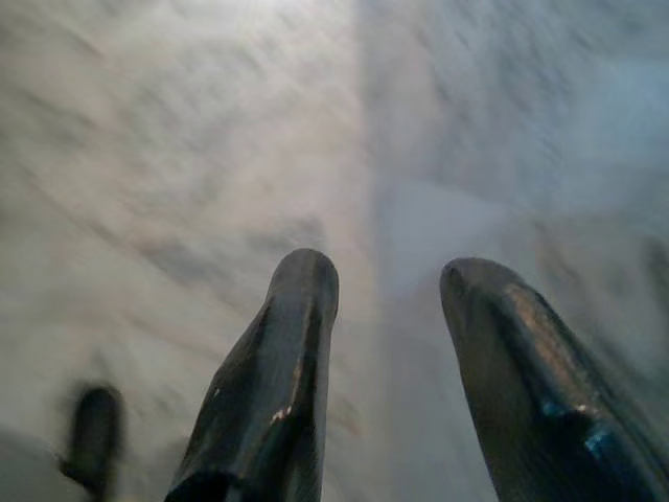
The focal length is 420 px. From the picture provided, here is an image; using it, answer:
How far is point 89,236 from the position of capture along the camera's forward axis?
0.644m

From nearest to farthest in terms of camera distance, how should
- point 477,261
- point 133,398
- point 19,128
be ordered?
1. point 477,261
2. point 133,398
3. point 19,128

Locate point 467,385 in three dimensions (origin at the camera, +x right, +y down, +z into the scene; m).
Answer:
(0.027, 0.029, 0.087)

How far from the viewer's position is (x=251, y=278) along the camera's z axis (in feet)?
2.084

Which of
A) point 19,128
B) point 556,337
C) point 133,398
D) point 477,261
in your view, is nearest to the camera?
point 556,337

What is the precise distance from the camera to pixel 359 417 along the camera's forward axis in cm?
62.3

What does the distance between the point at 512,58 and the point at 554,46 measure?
0.353 ft

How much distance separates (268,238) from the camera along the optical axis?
645 millimetres

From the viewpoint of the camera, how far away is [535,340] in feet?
0.210

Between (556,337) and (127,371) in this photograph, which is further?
(127,371)

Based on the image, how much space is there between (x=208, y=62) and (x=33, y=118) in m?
0.363

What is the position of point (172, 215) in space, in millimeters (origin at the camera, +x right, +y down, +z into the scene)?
(-245, -46, 642)

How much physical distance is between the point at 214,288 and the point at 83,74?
47.9 cm

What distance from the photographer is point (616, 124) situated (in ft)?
2.761

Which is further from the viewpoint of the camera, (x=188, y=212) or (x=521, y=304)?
(x=188, y=212)

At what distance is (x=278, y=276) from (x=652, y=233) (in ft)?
3.296

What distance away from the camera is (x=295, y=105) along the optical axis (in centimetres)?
67.5

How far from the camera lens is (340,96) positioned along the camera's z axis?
682mm

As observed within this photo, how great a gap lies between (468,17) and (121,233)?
0.691m

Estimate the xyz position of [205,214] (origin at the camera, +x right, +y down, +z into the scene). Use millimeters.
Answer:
(-197, -48, 644)

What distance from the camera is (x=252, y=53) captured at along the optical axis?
0.679m

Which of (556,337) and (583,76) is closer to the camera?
(556,337)

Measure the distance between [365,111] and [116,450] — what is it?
621 millimetres
